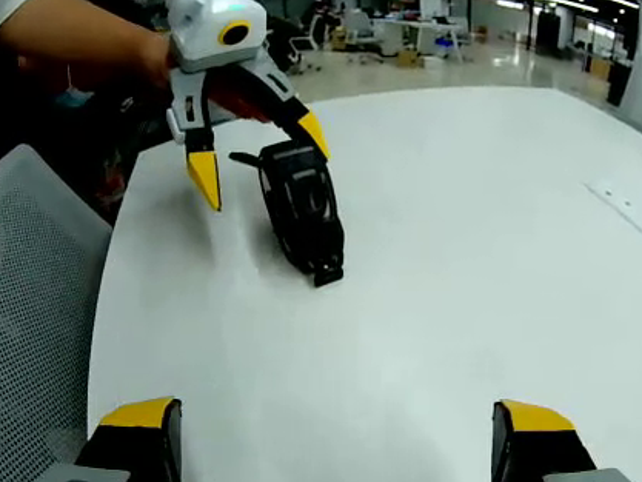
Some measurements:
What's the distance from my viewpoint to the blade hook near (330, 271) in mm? The blade hook near (330, 271) sits about 241 millimeters away.
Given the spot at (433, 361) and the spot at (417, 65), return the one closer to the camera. That's the spot at (433, 361).
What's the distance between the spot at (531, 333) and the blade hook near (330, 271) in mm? 153 millimeters
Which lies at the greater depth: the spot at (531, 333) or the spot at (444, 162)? I think the spot at (444, 162).
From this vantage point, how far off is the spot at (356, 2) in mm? Roughly 4768 millimeters from the viewpoint.
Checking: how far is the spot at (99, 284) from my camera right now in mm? That's 301 millimeters.
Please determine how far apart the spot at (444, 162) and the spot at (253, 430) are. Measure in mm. I get 334 millimeters.
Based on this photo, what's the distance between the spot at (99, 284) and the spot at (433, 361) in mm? Estimated: 338 millimeters.
